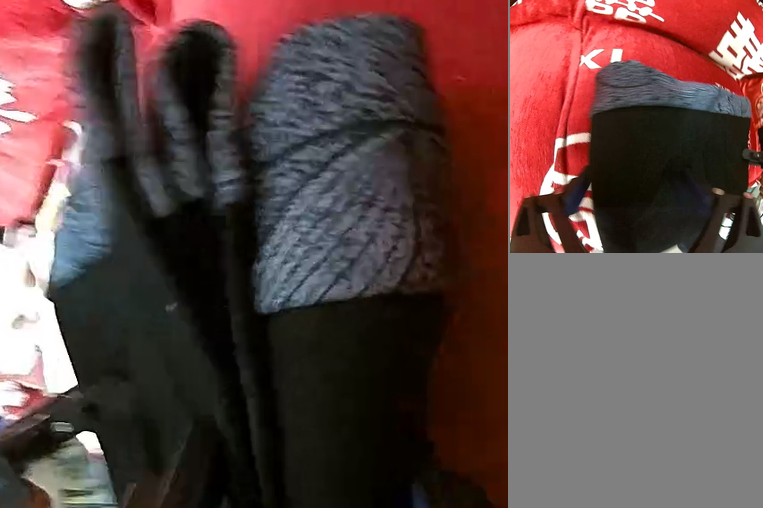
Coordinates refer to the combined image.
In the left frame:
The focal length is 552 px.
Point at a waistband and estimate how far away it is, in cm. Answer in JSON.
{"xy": [342, 166], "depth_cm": 8.7}
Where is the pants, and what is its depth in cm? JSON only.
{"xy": [342, 399], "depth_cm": 8.8}
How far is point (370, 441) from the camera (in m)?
0.091
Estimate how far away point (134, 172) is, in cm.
9.4
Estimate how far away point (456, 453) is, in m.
0.130
